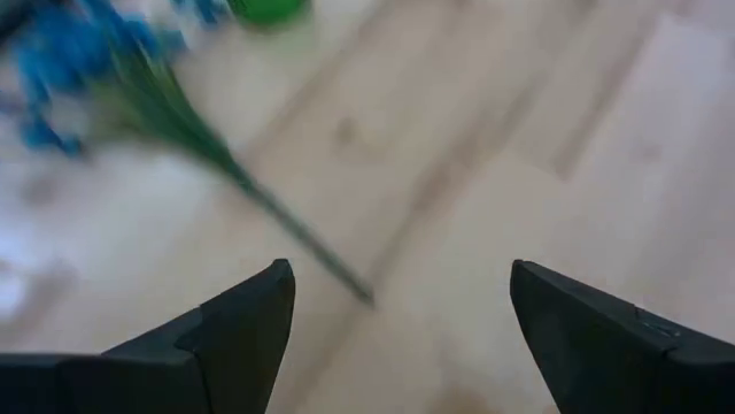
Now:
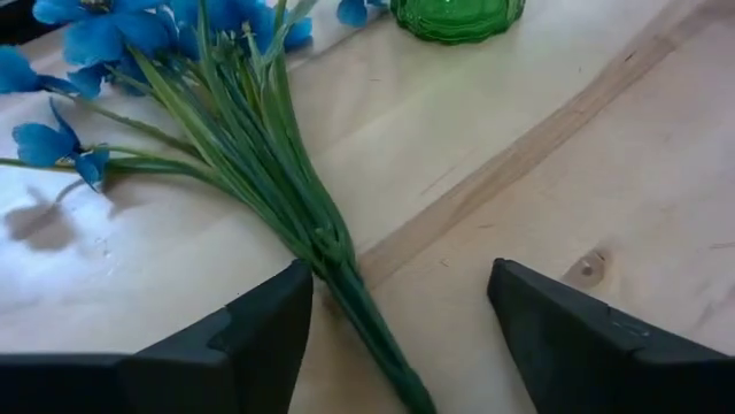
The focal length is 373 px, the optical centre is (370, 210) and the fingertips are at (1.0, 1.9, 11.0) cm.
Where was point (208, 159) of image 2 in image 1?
[142, 130]
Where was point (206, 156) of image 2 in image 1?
[140, 129]
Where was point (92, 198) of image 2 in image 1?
[75, 171]
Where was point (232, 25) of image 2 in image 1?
[134, 47]
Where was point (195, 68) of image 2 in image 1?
[117, 77]
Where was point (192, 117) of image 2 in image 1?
[125, 108]
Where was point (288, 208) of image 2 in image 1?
[196, 143]
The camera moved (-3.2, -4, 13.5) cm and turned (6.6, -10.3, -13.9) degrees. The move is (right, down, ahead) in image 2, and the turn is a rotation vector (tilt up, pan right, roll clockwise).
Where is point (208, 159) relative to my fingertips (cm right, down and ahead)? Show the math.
Same point in image 1: (142, 130)
Lens distortion: small, but there's too little parallax to triangulate reliably
Depth by eye: about 12.8 cm
Right of the camera = (x - centre x) * depth / focal length = (208 - 370) * 12.8 / 373 = -5.6 cm
Down from the camera = (y - centre y) * depth / focal length = (159 - 210) * 12.8 / 373 = -1.8 cm
Offset = (right, down, depth) - fingertips = (-5.6, -1.8, 12.8) - (1.0, 1.9, 11.0) = (-6.6, -3.7, 1.8) cm
Is that point where the fingertips would close? no
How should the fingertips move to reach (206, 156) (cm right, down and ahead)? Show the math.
Same point in image 1: (140, 129)
Lens distortion: small
With the camera's turn undone = (140, 129) rotated by (-6.6, 10.3, 13.9) degrees = (246, 138)
Shift in x = 246 - 206 = 40 px
Pixels from centre = 246 - 370 = -124 px
Depth = (focal length * move right - pixels from centre * move ahead) / shift = (373 * (-3.2) - (-124) * 13.5) / 40 = (-1193.6 - (-1674)) / 40 = 480.4 / 40 = 12.0 cm
Right of the camera = (x - centre x) * depth / focal length = (206 - 370) * 12.0 / 373 = -5.3 cm
Down from the camera = (y - centre y) * depth / focal length = (156 - 210) * 12.0 / 373 = -1.7 cm
Offset = (right, down, depth) - fingertips = (-5.3, -1.7, 12.0) - (1.0, 1.9, 11.0) = (-6.3, -3.6, 1.0) cm
Is that point where the fingertips would close? no
